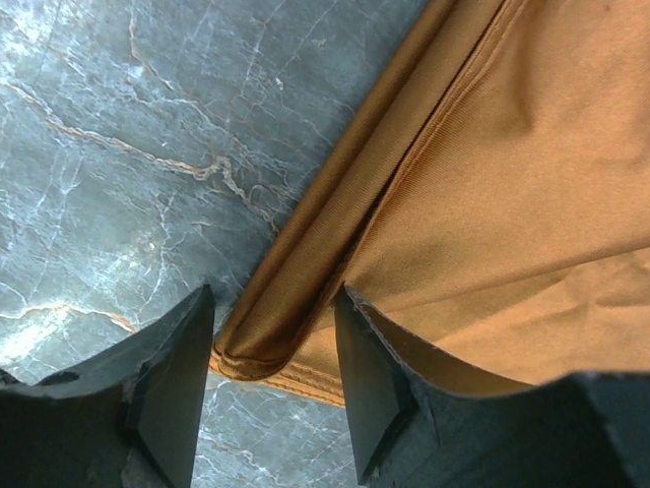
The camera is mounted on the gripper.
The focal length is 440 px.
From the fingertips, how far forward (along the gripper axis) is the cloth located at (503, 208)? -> 1.9 centimeters along the approach axis.
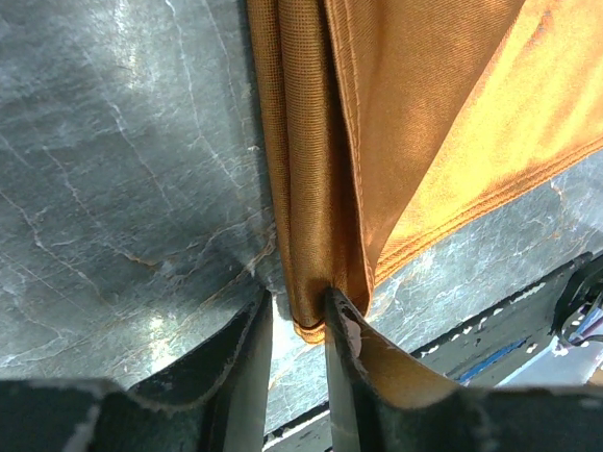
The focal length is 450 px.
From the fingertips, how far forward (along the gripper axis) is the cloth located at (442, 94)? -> 4.8 centimeters along the approach axis.
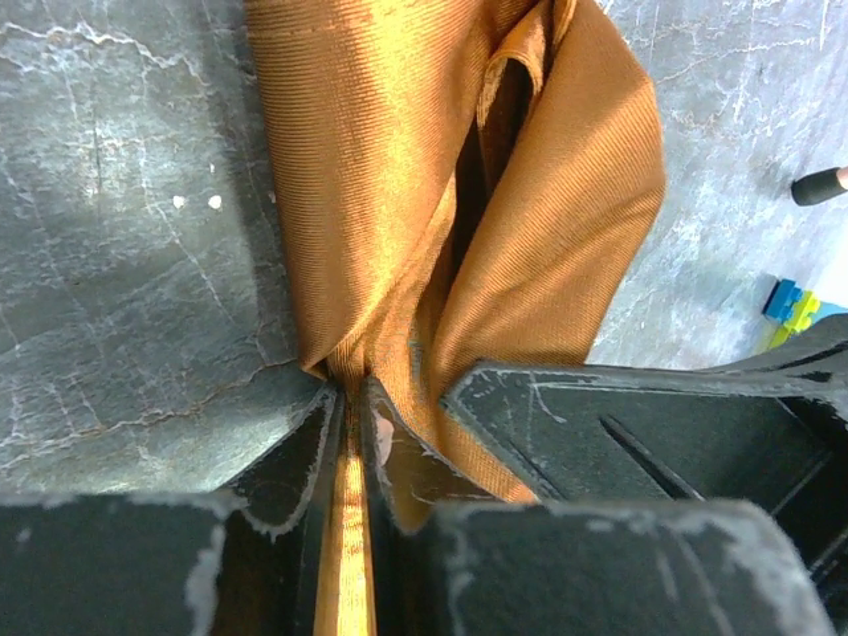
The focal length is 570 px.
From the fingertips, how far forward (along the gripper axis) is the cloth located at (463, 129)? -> 3.5 centimeters along the approach axis.
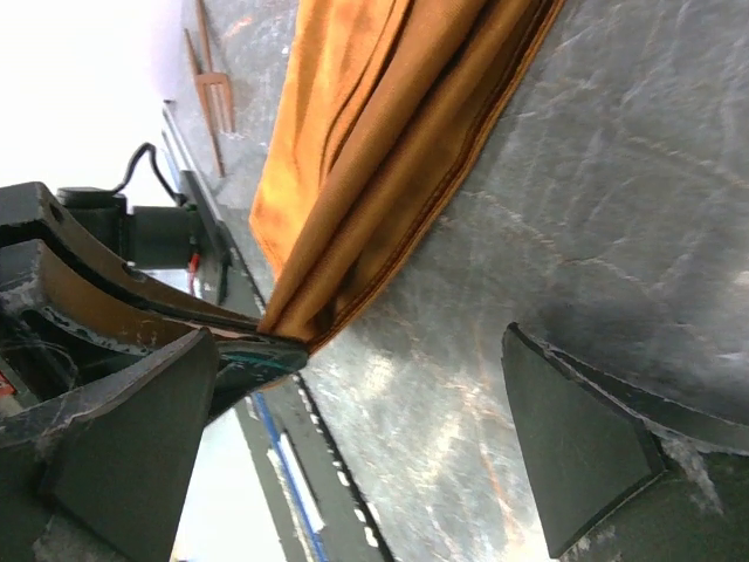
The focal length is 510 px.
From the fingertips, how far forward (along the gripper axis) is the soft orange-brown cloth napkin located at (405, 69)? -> 6.6 centimeters along the approach axis.
